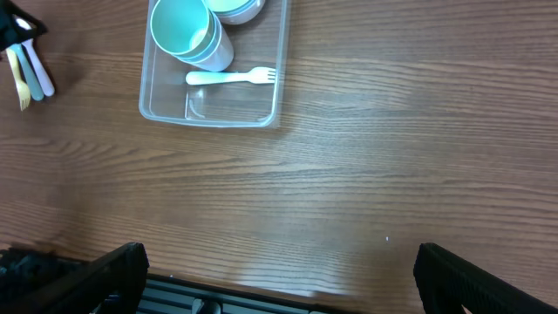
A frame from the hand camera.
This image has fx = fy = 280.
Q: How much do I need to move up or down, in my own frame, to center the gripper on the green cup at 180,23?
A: 76 millimeters up
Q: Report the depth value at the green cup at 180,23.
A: 369 millimeters
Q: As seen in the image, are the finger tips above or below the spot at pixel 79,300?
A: Above
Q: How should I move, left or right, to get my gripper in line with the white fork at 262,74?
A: Left
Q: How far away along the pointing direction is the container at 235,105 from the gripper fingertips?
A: 370 millimeters
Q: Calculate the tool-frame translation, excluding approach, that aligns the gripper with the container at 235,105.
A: 67 millimeters to the left / 42 millimeters down
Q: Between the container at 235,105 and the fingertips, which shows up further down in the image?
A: The fingertips
